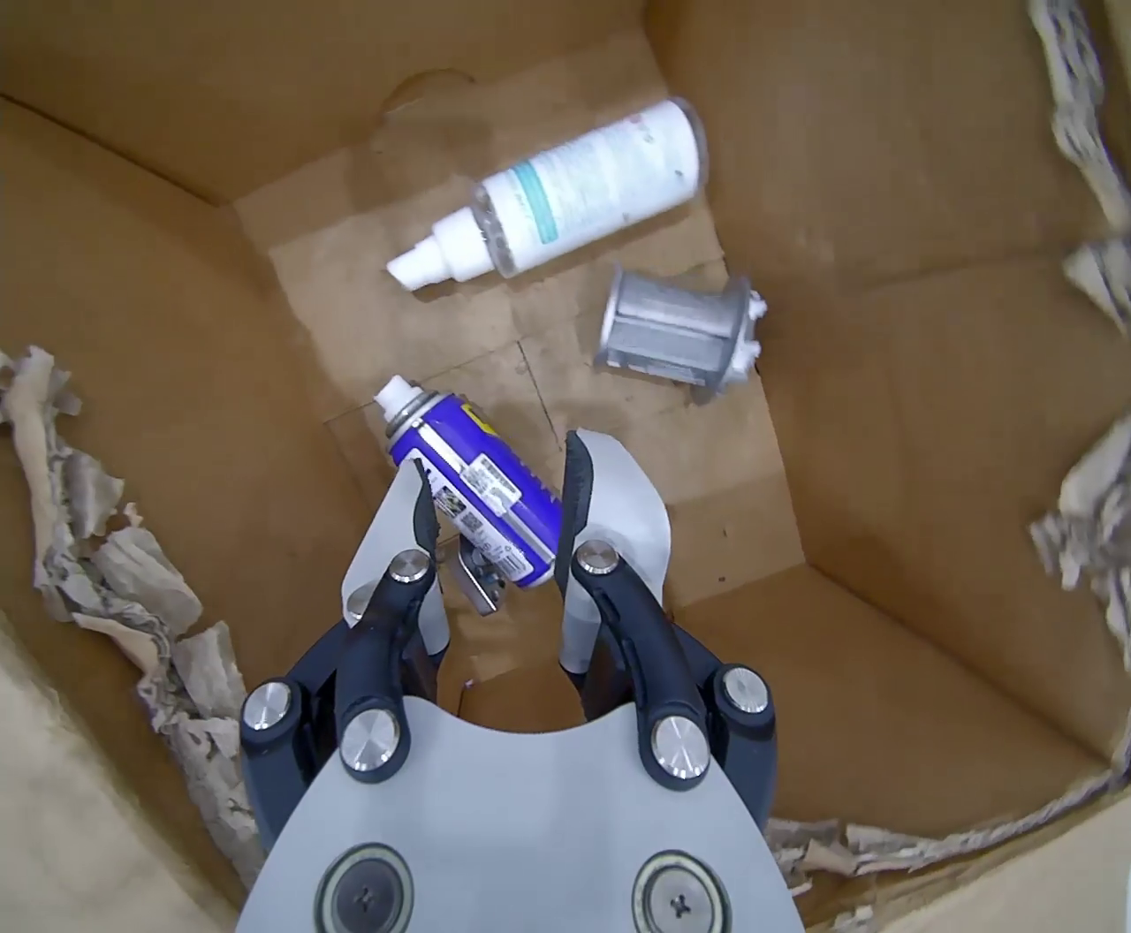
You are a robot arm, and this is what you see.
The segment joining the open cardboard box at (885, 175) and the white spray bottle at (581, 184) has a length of 0.10 meters.
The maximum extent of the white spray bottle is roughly 0.14 meters.
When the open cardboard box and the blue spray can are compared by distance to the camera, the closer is the open cardboard box.
